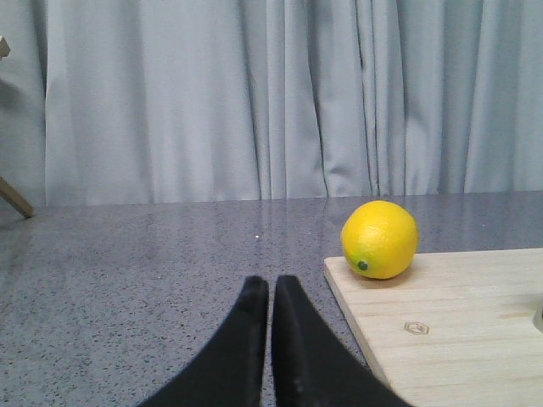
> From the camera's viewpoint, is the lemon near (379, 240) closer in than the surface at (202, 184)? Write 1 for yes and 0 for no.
1
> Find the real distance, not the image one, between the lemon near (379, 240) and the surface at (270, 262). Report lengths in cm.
about 15.8 cm
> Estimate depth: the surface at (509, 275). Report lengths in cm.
about 39.2 cm
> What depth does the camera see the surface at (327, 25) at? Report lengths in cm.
about 72.1 cm
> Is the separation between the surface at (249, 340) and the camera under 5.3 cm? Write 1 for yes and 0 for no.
0
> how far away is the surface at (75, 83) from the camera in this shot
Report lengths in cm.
about 69.6 cm
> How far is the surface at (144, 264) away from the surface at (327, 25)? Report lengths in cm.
about 50.1 cm
